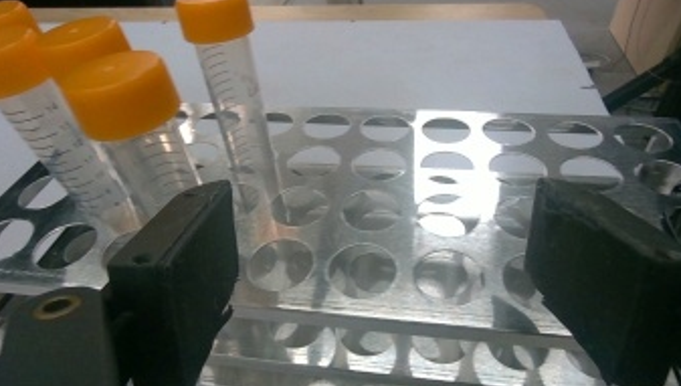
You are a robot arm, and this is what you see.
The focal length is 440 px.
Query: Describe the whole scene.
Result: A shiny metal rack with rows of round holes fills much of the view, with several clear, orange-capped tubes standing towards the left. Two black gripper fingers reach in from the left and right sides. Behind the rack is a pale, flat surface.
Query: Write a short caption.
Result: Orange-capped plastic tubes stand in a shiny metal rack between black gripper fingers.
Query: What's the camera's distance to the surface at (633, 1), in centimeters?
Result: 151.9 centimetres.
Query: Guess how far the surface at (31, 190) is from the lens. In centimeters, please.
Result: 16.1 centimetres.
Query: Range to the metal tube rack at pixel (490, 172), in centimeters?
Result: 14.6 centimetres.
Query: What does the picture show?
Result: It shows a gripper's view of a metal rack with mostly empty holes and a few clear tubes with orange caps.
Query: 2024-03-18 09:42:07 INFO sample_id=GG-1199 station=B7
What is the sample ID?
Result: The sample ID is GG-1199.
